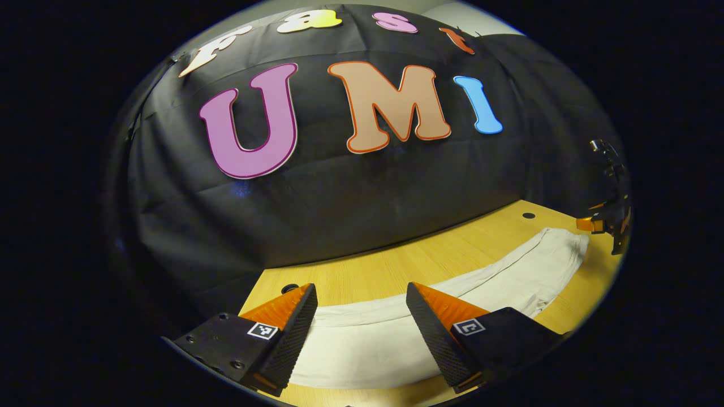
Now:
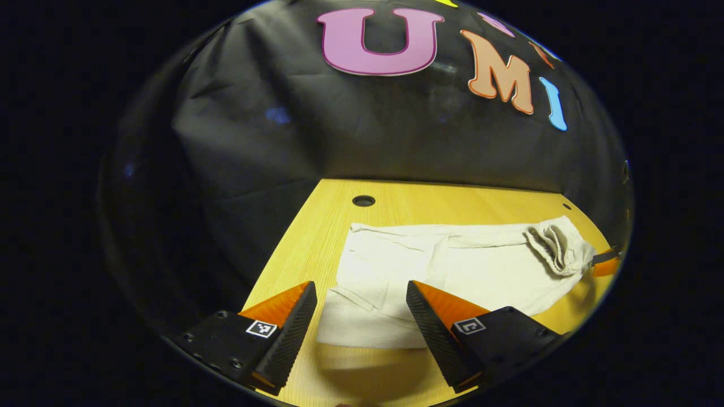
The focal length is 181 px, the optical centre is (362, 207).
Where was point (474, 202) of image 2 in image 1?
[398, 267]
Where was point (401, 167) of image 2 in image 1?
[320, 250]
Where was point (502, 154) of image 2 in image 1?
[425, 200]
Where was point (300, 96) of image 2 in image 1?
[214, 209]
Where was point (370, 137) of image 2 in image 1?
[280, 232]
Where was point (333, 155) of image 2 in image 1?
[262, 252]
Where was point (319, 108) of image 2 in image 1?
[231, 217]
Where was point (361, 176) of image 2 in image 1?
[290, 264]
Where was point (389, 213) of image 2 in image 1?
hidden
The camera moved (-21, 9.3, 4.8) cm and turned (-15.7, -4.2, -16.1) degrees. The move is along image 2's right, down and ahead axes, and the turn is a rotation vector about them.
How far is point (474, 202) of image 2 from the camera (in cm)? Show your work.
Same point in image 1: (398, 267)
Lens distortion: too large to triangulate
Estimated depth ≈ 42.0 cm
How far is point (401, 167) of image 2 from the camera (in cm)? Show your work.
Same point in image 1: (320, 250)
Lens distortion: too large to triangulate
Estimated depth ≈ 48.1 cm
